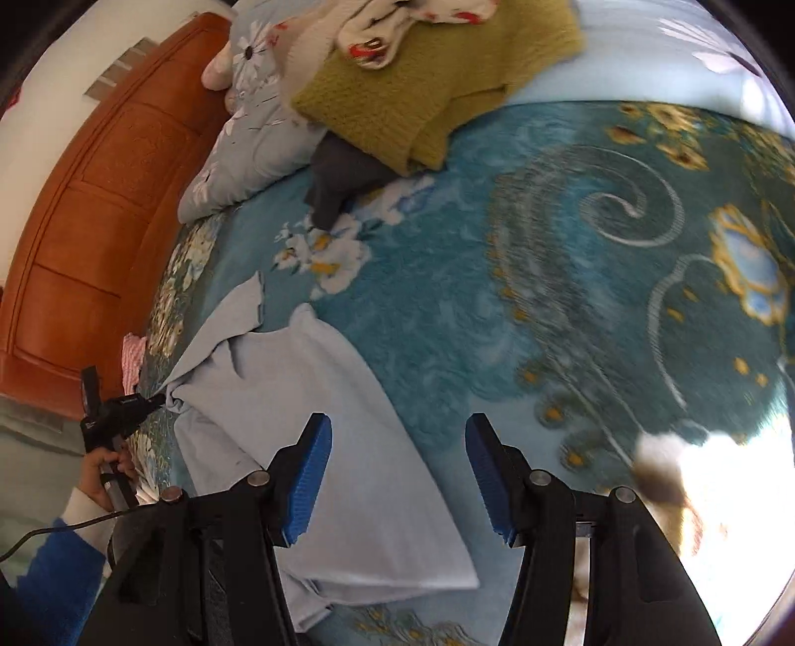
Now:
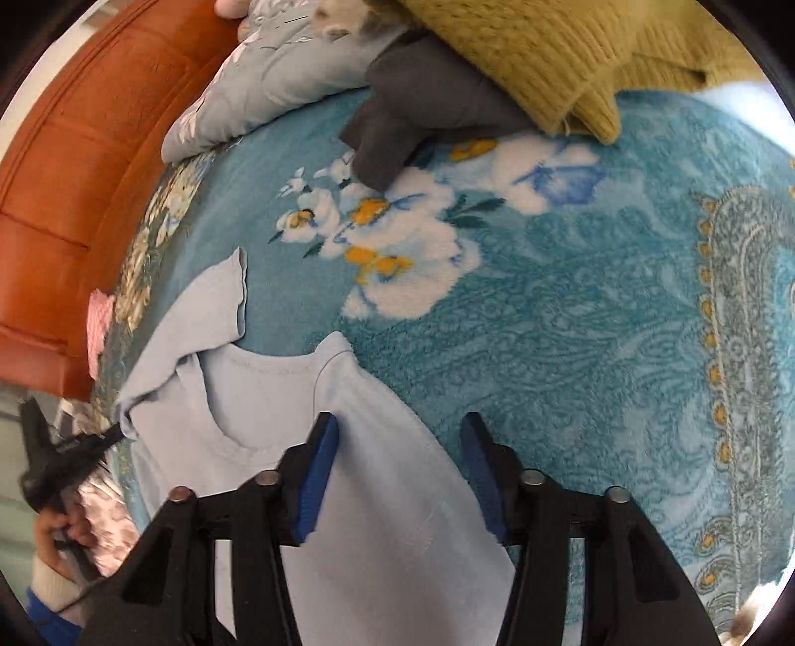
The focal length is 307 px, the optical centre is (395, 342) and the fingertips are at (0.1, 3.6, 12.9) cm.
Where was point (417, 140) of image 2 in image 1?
[342, 197]
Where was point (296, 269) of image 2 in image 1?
[287, 282]
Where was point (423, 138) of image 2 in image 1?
[346, 195]
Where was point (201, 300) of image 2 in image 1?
[233, 305]
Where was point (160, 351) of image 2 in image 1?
[199, 345]
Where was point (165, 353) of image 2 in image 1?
[203, 344]
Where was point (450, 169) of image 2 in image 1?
[360, 210]
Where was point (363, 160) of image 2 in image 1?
[315, 214]
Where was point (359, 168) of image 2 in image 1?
[314, 219]
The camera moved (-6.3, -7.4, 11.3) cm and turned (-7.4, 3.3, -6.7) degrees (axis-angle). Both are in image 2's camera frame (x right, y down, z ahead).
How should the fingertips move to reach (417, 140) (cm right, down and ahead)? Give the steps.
Match in image 1: (342, 197)
Lens distortion: too large to triangulate
Depth by eye ≈ 14.3 cm
Right of the camera ≈ 1.2 cm
Down from the camera ≈ -11.2 cm
Offset = (right, down, depth) - fingertips = (1.2, -11.2, 14.3) - (0.1, 3.6, 12.9) = (1.1, -14.8, 1.4) cm
Between the fingers? no
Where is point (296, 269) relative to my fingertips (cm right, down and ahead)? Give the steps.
Match in image 1: (287, 282)
Lens distortion: too large to triangulate
Depth by eye ≈ 19.0 cm
Right of the camera ≈ -6.5 cm
Down from the camera ≈ -4.8 cm
Offset = (right, down, depth) - fingertips = (-6.5, -4.8, 19.0) - (0.1, 3.6, 12.9) = (-6.6, -8.4, 6.1) cm
Between the fingers? no
